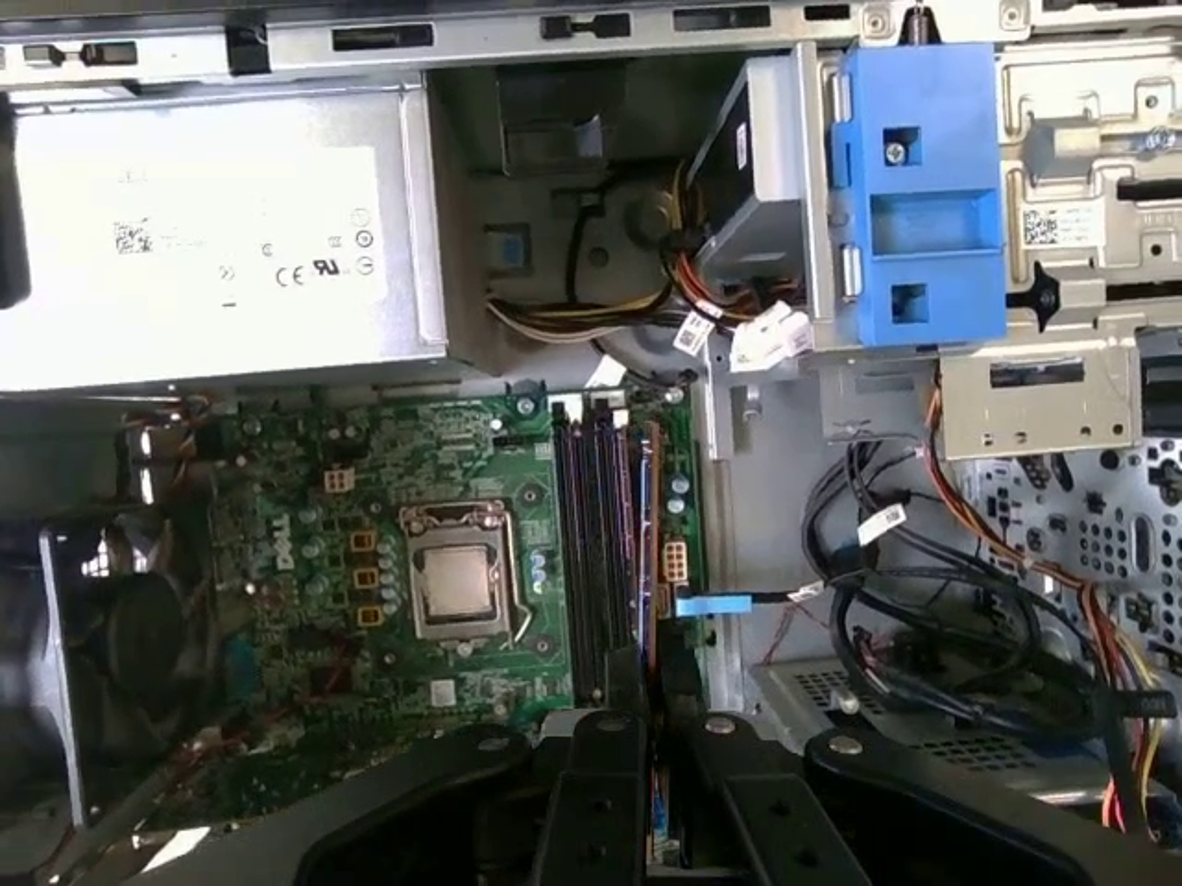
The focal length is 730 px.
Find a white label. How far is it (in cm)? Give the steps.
Pixel: (1073, 222)
Opposite edges: (1021, 227), (1102, 223)
Apparent size = √((1102 - 1021)² + (227 - 223)²) = 81 px
True size ≈ 2.4 cm
Distance from the camera = focal length · true size / apparent size = 730 · 2.4 / 81 = 21.6 cm
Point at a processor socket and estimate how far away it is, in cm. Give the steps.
Pixel: (462, 558)
Opposite edges: (453, 502), (467, 639)
Apparent size = √((467 - 453)² + (639 - 502)²) = 138 px
True size ≈ 6.8 cm
Distance from the camera = focal length · true size / apparent size = 730 · 6.8 / 138 = 36.0 cm
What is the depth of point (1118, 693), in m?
0.241
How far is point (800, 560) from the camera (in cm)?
38.1
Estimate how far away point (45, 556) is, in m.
0.207
